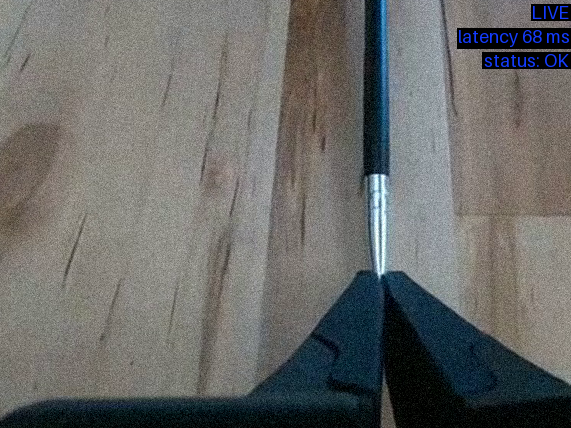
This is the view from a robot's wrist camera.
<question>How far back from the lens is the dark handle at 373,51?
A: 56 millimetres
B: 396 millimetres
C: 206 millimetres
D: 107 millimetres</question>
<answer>D</answer>
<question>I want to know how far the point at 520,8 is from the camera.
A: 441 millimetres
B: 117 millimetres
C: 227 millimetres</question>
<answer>B</answer>
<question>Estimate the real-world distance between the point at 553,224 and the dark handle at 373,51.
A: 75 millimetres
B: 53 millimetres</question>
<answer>B</answer>
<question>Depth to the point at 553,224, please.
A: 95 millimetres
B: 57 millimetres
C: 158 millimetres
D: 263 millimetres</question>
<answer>A</answer>
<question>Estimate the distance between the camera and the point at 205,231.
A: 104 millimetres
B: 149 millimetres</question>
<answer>A</answer>
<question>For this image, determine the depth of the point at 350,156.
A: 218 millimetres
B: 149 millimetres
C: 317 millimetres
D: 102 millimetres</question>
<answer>D</answer>
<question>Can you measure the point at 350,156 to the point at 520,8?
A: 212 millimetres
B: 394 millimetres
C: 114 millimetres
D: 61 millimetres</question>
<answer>D</answer>
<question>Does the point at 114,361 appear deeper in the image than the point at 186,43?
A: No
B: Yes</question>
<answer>A</answer>
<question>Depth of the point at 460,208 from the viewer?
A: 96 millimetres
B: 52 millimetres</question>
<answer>A</answer>
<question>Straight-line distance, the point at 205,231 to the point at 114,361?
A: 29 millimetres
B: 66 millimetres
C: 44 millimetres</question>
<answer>A</answer>
